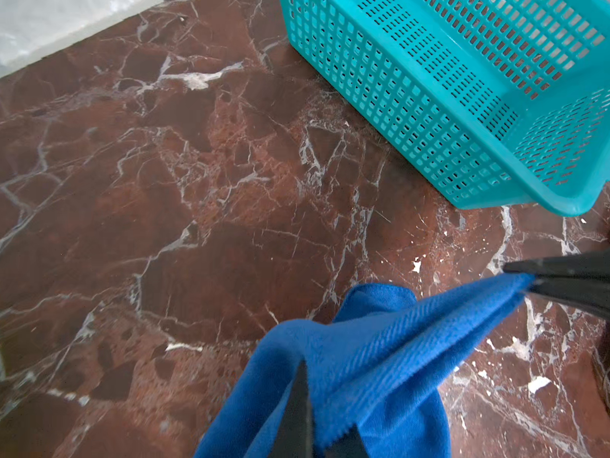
**Question:** Out of the spot at (346, 439) and the spot at (588, 395), which one is the farther away?
**Answer:** the spot at (588, 395)

**Question:** What depth does the camera see the spot at (276, 244) at? A rough figure will do.
**Answer:** approx. 245 mm

**Question:** Need depth of the spot at (521, 60) from the camera. A rough figure will do.
**Answer:** approx. 313 mm

**Question:** which one closer to camera, the spot at (421, 186) or the spot at (372, 406)?
**Answer:** the spot at (372, 406)

**Question:** Report the depth value at the spot at (366, 197). A rough figure will do.
**Answer:** approx. 270 mm

